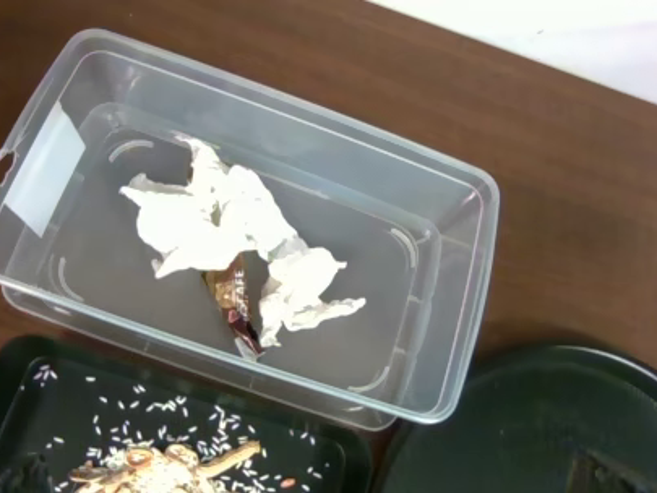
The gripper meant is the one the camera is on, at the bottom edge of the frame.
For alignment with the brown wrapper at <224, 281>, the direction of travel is left.
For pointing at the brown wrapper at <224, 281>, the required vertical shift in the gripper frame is down.
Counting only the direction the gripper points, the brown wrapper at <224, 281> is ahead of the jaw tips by 290mm.
